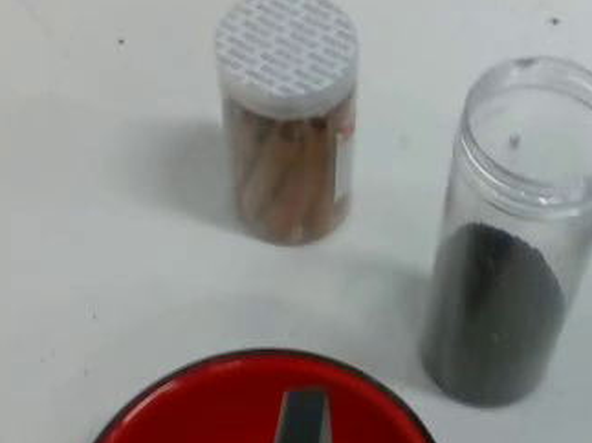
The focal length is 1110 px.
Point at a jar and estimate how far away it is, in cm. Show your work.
Location: (541, 145)
Opposite edges: (444, 217), (590, 246)
Span in the image = √((590 - 444)² + (246 - 217)²) = 149 px
True span ≈ 5.8 cm
Distance = focal length · true span / span in the image = 1110 · 5.8 / 149 = 43.2 cm
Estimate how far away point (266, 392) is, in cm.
47.8
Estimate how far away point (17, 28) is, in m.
0.636
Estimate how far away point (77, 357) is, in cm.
53.2
